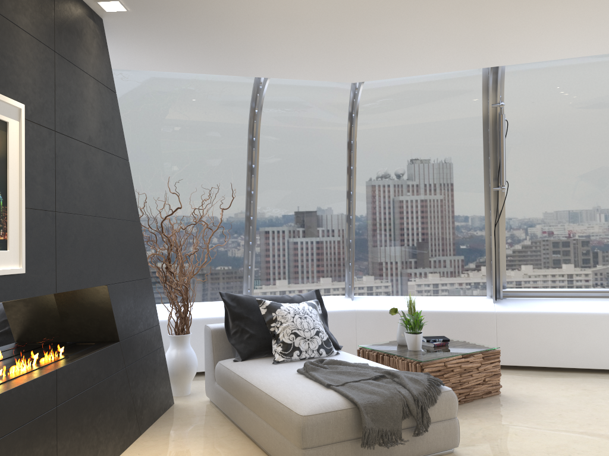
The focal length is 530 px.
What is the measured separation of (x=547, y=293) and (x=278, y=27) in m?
4.21

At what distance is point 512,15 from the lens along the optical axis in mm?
3545

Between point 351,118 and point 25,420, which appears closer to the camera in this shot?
point 25,420

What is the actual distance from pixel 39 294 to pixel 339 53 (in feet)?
9.18

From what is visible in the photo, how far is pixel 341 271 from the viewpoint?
21.7ft

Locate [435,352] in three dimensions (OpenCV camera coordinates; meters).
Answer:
(1.14, 1.09, 4.61)

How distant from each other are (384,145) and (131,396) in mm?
3852

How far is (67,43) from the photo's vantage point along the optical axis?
2988mm

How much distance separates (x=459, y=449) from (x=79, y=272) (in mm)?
2675

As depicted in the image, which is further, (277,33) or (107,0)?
(277,33)

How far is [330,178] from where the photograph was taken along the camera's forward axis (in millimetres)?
6250

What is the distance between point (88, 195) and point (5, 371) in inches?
43.2

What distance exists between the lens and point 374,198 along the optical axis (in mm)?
6298

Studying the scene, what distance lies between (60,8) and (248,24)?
1.19 meters

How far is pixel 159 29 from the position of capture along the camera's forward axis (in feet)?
12.0

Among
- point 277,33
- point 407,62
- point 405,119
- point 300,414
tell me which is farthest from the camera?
point 405,119

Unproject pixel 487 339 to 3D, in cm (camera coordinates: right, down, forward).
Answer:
(199, 122, 573)

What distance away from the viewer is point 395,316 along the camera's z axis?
19.7 feet

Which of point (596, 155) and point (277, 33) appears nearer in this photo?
point (277, 33)

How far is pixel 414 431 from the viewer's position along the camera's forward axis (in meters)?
3.26

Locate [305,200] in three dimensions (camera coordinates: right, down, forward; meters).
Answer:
(0.01, -0.33, 6.24)

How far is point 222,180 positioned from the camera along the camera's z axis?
5.92 m

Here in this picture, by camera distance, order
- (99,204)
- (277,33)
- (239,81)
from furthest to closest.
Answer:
(239,81)
(277,33)
(99,204)
